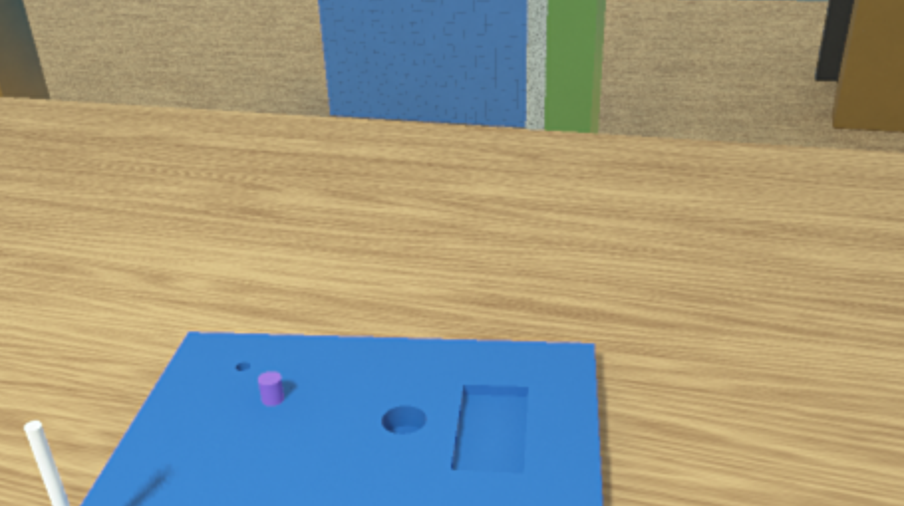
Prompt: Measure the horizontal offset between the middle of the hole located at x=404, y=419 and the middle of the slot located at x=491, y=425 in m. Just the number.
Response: 0.035

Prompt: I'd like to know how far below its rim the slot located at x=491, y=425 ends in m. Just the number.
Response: 0.005

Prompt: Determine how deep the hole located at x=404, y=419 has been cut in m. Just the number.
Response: 0.011

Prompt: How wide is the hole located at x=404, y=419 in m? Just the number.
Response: 0.018

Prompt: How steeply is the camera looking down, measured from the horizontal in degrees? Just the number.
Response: 28

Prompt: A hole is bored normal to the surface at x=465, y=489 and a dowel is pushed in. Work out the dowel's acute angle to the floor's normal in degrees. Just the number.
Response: 0

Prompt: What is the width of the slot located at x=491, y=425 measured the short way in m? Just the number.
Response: 0.027

